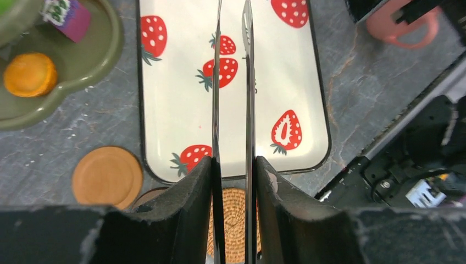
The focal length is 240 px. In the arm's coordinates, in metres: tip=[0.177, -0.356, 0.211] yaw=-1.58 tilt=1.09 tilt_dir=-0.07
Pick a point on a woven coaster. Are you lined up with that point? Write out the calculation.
Woven coaster: at (233, 194)
Going straight down, the gripper lands at: (221, 173)
Offset right in the image ≈ 0.017 m
Offset up in the image ≈ -0.030 m
Image right, in the arm's axes = (cos(yaw), sin(yaw)) = (cos(-1.58), sin(-1.58)) = (-0.009, -1.000)
Image up, in the arm's axes = (-sin(yaw), cos(yaw)) = (1.000, -0.009)
Move = offset right · image right + offset up · image up = 0.017 · (-0.009, -1.000) + (-0.030) · (1.000, -0.009) = (-0.030, -0.017) m
Target = tip + move = (0.177, -0.356) + (-0.030, -0.017) = (0.147, -0.373) m
Length of the move = √((-0.030)² + (-0.017)²) = 0.034 m
Lined up (within 0.02 m)? 0.034 ≥ 0.02, so no
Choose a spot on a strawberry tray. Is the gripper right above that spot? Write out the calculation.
Strawberry tray: at (177, 24)
Going straight down, the gripper lands at: (221, 173)
Offset right in the image ≈ -0.069 m
Offset up in the image ≈ 0.223 m
Image right, in the arm's axes = (cos(yaw), sin(yaw)) = (cos(-1.58), sin(-1.58)) = (-0.009, -1.000)
Image up, in the arm's axes = (-sin(yaw), cos(yaw)) = (1.000, -0.009)
Move = offset right · image right + offset up · image up = -0.069 · (-0.009, -1.000) + 0.223 · (1.000, -0.009) = (0.224, 0.067) m
Target = tip + move = (0.177, -0.356) + (0.224, 0.067) = (0.401, -0.289) m
Length of the move = √(0.224² + 0.067²) = 0.234 m
Lined up (within 0.02 m)? 0.234 ≥ 0.02, so no
